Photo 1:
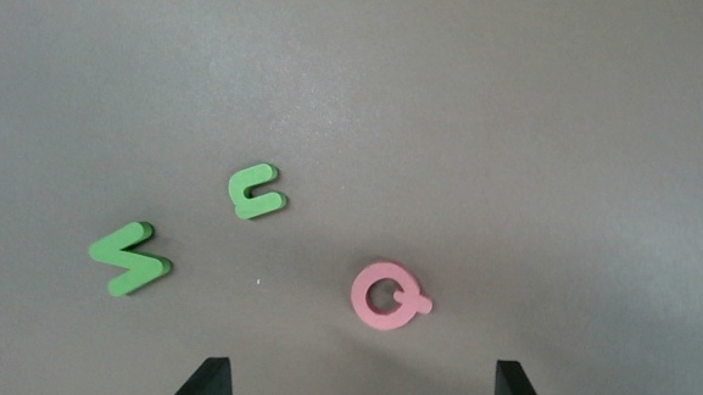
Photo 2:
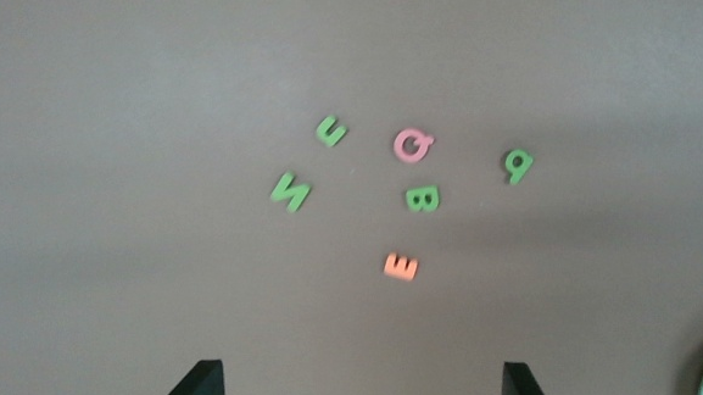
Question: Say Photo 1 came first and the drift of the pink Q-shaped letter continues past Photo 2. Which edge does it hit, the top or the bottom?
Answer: the top

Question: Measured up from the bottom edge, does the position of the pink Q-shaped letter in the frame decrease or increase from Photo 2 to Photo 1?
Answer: decrease

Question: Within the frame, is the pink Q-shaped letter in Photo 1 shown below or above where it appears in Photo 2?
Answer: below

